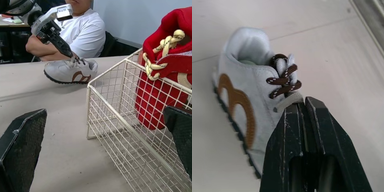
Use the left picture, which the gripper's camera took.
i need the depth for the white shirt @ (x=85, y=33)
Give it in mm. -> ~881mm
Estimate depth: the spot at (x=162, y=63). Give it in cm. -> ~17.4cm
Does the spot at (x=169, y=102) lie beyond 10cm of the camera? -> yes
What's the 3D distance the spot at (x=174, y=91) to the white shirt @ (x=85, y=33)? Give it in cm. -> ~78.8cm
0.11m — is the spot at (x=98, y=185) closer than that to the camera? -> no
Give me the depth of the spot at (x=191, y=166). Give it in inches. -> ~3.0in
